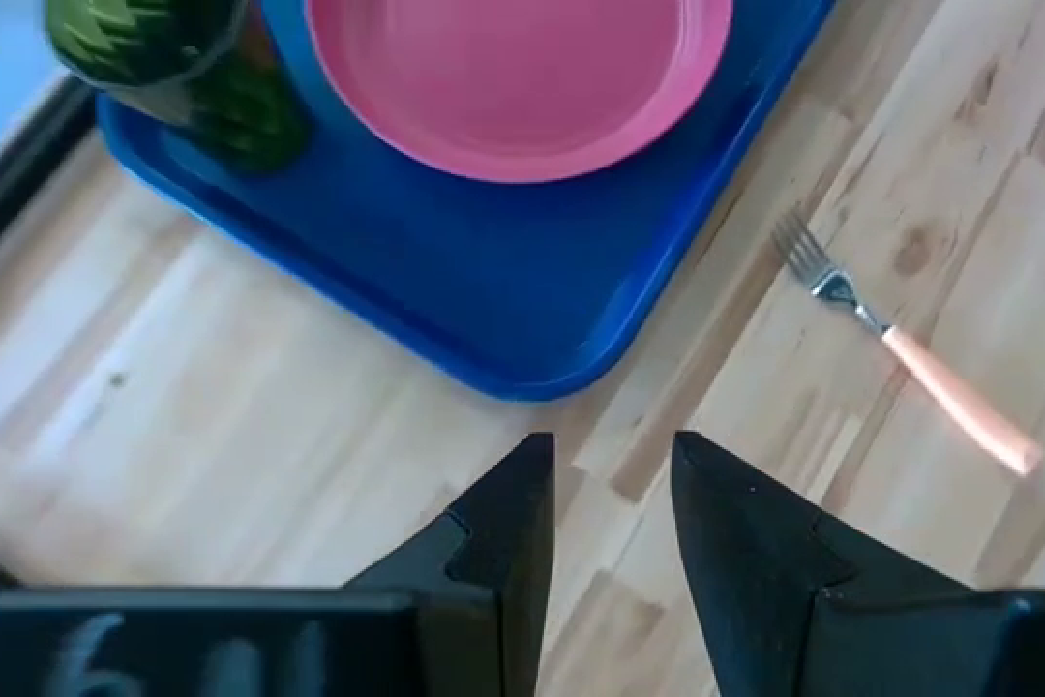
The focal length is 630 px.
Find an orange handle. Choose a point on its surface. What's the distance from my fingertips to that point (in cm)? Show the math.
Where the fingertips would meet: pixel (622, 464), depth ≈ 11.0 cm
Orange handle: pixel (995, 434), depth ≈ 36.8 cm
Forward = object depth - fingertip depth = 36.8 - 11.0 = 25.8 cm
Right of the fingertips ≈ 24.6 cm
Down from the fingertips ≈ 2.9 cm
Straight-line distance = √(forward² + right² + down²) = √(25.8² + 24.6² + 2.9²) = 35.8 cm
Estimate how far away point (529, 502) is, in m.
0.077
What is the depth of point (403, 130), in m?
0.362
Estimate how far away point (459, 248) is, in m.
0.382
